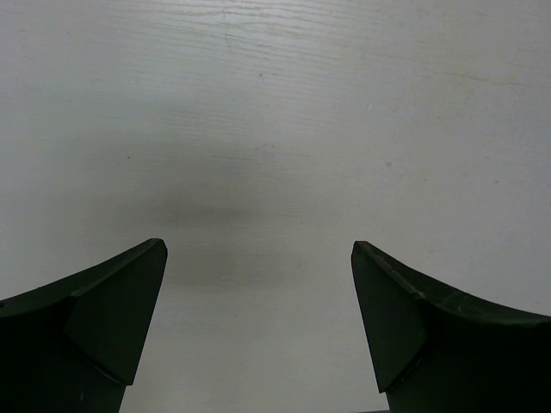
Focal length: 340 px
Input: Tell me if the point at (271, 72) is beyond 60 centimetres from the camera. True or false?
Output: false
